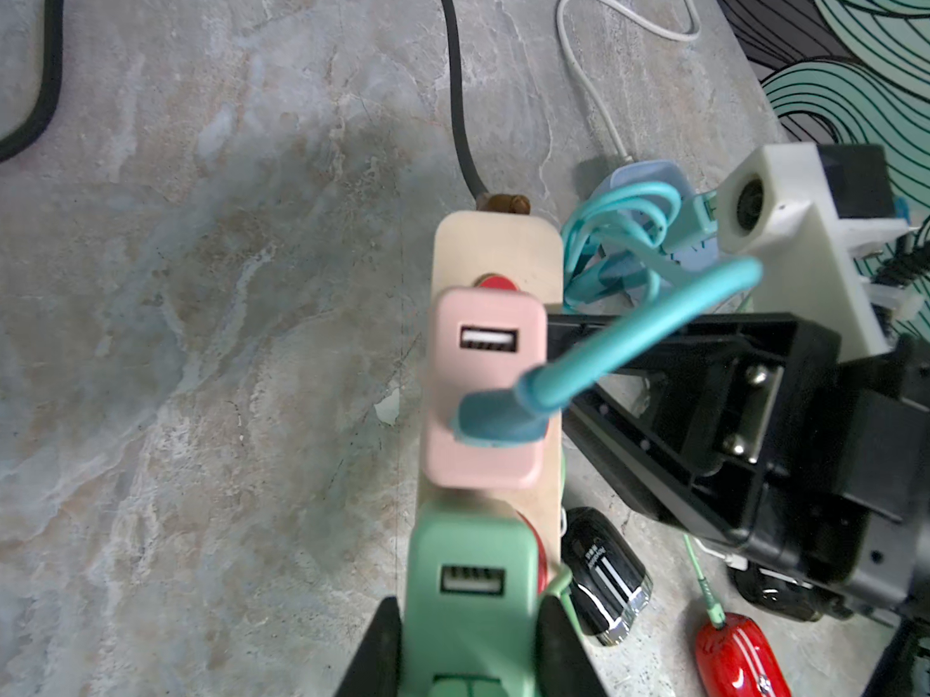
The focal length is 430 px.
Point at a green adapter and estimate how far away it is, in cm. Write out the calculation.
Location: (467, 677)
Edge pixels: (405, 617), (536, 617)
Span in pixels = 536 − 405 = 131 px
True span ≈ 2.5 cm
Distance = focal length × true span / span in pixels = 430 × 2.5 / 131 = 8.2 cm
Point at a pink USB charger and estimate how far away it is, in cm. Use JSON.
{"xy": [488, 326], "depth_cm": 8.8}
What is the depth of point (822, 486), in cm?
10.8
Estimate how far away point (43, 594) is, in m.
0.186
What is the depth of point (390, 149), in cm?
29.2
